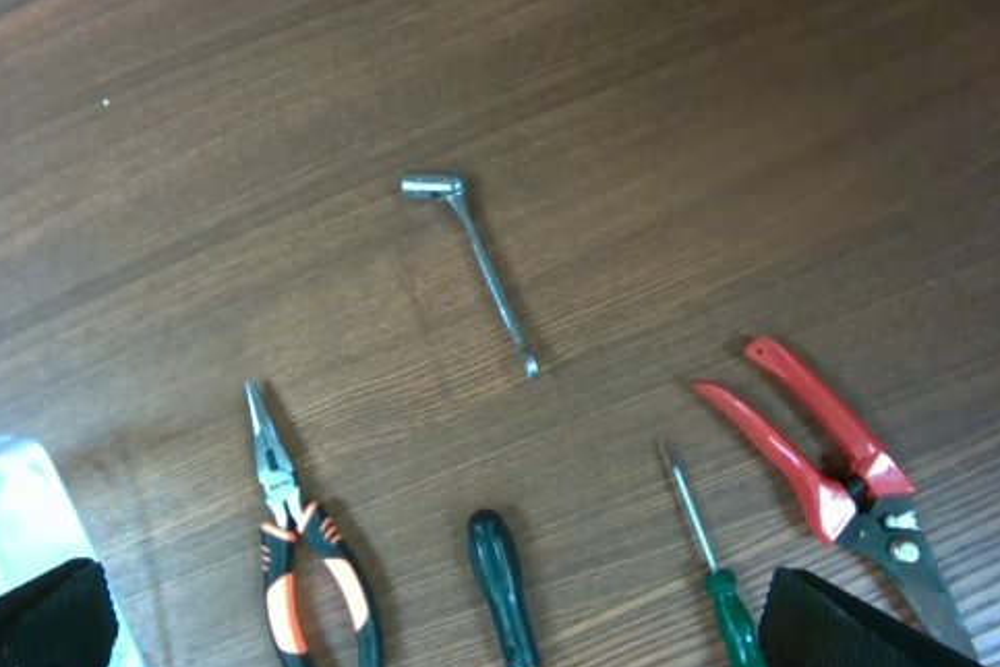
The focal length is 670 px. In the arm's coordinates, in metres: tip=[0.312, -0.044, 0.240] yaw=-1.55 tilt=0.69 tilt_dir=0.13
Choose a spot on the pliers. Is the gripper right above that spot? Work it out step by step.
Pliers: pixel (858, 506)
Where the gripper would land: (479, 547)
Offset right in the picture ~ 0.179 m
Offset up in the picture ~ 0.021 m
Picture right, in the arm's axes = (cos(yaw), sin(yaw)) = (cos(-1.55), sin(-1.55)) = (0.021, -1.000)
Picture up, in the arm's axes = (-sin(yaw), cos(yaw)) = (1.000, 0.021)
Move = offset right * picture right + offset up * picture up = 0.179 * (0.021, -1.000) + 0.021 * (1.000, 0.021) = (0.025, -0.179) m
New position = tip + move = (0.312, -0.044) + (0.025, -0.179) = (0.337, -0.223) m
Distance to move = sqrt(0.025**2 + (-0.179)**2) = 0.181 m
Lined up (within 0.02 m)? 0.181 >= 0.02, so no
